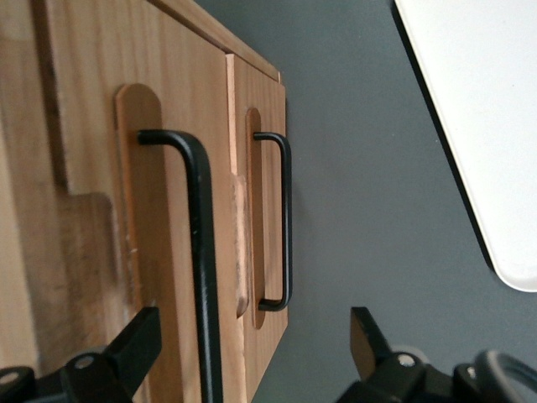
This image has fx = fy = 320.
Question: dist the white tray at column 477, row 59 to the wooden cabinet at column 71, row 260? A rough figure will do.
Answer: Around 40 centimetres

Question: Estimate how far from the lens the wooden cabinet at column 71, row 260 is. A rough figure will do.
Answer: Around 12 centimetres

